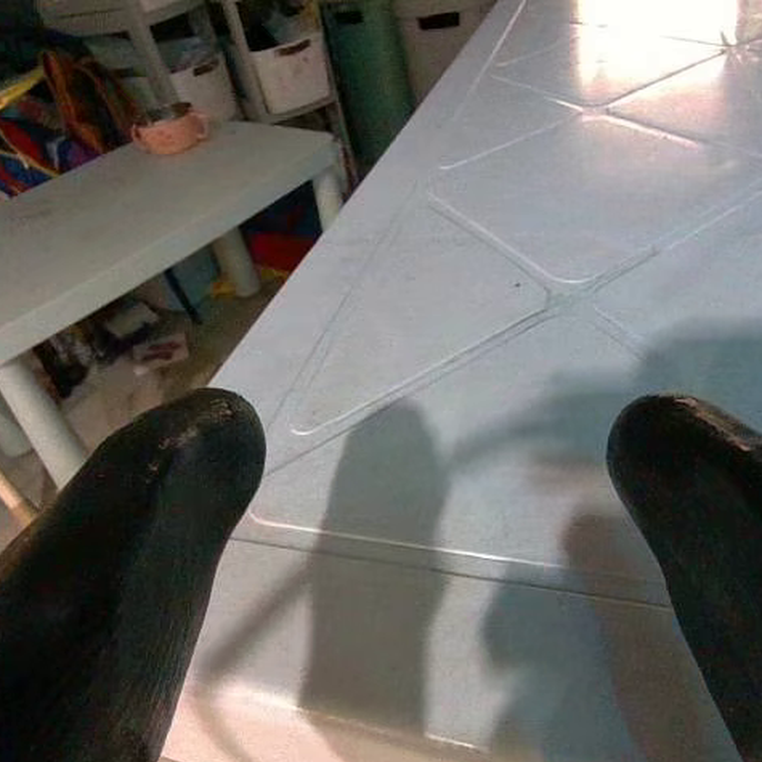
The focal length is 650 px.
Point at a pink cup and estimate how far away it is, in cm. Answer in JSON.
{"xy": [170, 129], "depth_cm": 109.9}
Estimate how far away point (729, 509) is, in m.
0.073
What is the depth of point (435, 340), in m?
0.188
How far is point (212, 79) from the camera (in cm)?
140.3
